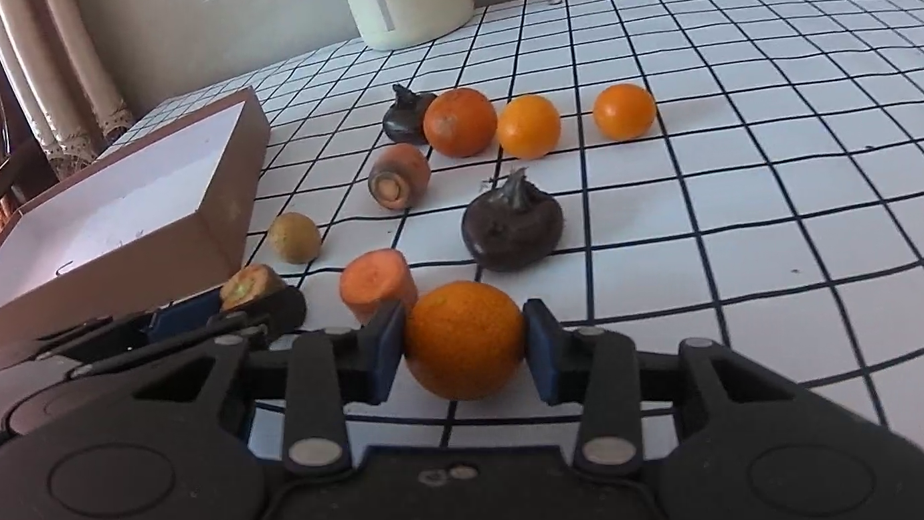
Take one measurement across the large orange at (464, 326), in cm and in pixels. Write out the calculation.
Actual size ≈ 3.2 cm
Edge pixels: (464, 280), (464, 400)
Size in the image = 400 - 280 = 120 px
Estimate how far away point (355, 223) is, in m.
0.272
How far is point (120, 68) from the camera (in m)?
0.717
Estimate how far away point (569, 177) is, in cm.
25.2
